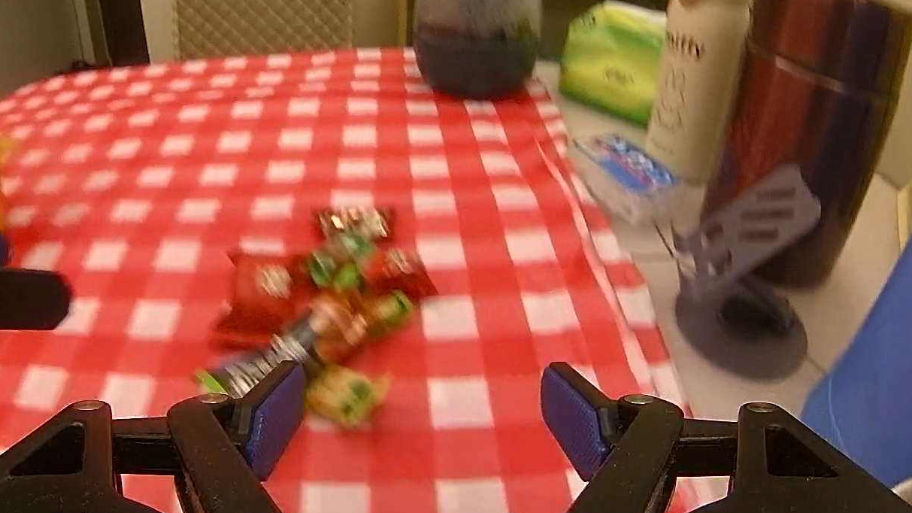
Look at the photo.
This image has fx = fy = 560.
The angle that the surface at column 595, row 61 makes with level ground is 65°.
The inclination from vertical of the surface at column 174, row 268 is 90°.
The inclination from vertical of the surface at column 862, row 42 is 5°.
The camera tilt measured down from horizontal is 38°.
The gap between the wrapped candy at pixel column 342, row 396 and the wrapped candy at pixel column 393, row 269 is 2.2 inches.
